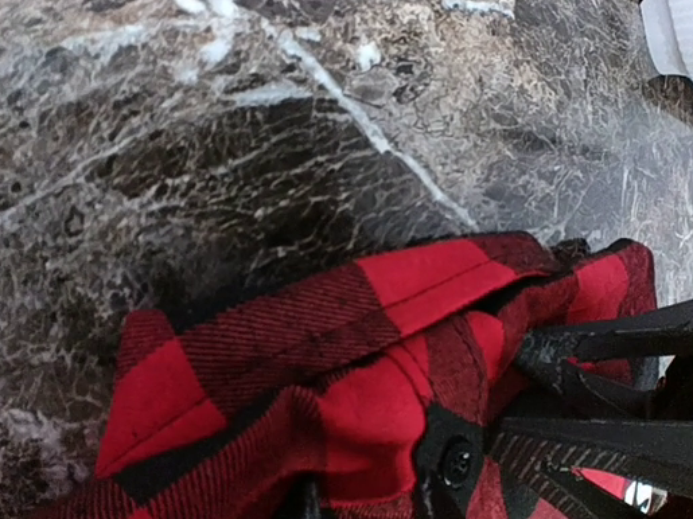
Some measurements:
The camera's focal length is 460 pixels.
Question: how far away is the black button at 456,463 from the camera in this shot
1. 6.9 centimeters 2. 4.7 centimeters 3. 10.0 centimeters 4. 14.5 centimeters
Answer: 3

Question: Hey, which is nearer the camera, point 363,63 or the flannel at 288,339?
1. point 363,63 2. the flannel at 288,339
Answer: 2

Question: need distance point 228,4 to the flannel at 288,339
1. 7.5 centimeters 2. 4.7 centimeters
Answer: 1

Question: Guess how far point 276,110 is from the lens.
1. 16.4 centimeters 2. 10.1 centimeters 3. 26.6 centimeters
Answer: 2

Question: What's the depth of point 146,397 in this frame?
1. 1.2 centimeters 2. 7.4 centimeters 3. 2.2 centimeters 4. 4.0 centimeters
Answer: 2

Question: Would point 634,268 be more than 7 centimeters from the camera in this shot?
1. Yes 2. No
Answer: 1

